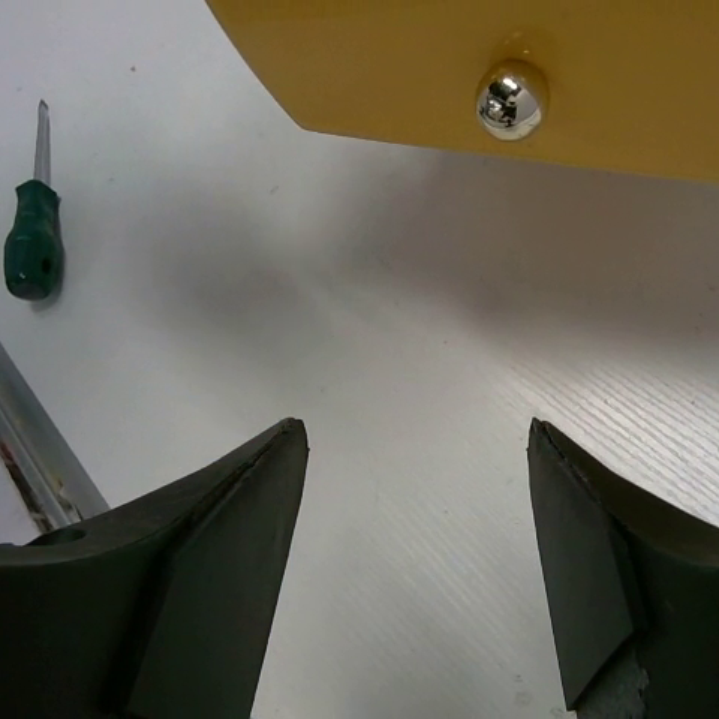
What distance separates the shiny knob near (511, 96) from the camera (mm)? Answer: About 172 mm from the camera.
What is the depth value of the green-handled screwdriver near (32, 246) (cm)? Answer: Somewhere near 39.0 cm.
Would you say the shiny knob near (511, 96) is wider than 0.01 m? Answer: Yes.
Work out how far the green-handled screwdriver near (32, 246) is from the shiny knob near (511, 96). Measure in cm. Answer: ~36.8 cm
